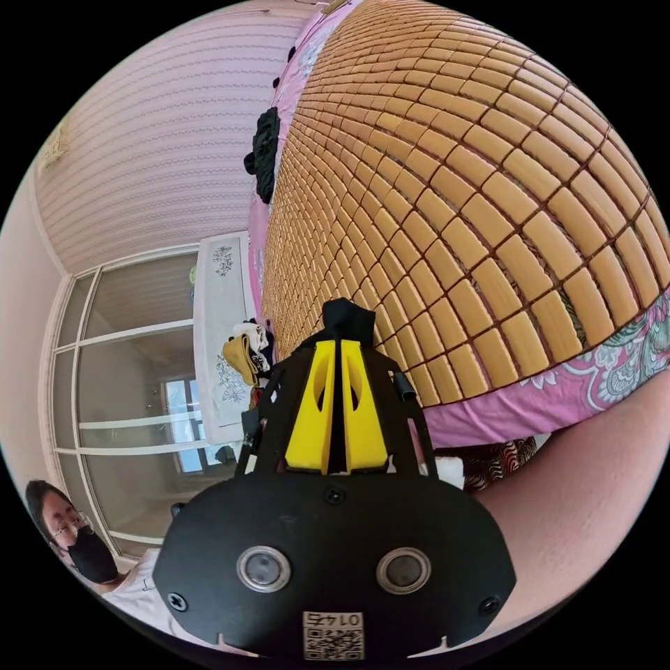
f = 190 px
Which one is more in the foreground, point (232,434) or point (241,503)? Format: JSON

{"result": "point (241,503)"}

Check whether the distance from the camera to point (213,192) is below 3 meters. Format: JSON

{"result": true}

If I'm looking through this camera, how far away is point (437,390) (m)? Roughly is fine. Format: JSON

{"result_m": 0.2}

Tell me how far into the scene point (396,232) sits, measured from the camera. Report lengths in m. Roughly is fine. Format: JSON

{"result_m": 0.2}

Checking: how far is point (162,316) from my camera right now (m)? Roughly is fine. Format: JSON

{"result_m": 1.5}

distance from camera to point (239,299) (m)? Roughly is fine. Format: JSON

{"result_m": 1.6}

